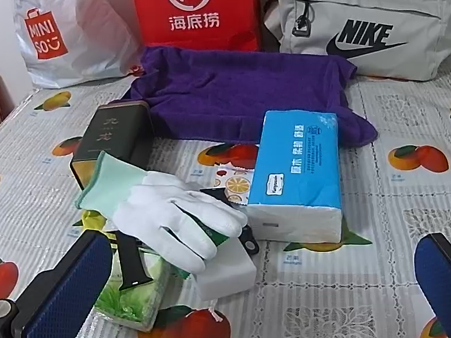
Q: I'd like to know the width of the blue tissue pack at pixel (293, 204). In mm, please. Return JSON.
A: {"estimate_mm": 84}
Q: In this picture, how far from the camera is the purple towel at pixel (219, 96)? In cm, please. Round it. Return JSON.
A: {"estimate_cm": 58}
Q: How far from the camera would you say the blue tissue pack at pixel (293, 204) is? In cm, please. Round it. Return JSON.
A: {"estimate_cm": 32}
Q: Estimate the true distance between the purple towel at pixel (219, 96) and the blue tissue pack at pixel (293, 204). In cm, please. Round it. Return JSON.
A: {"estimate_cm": 30}
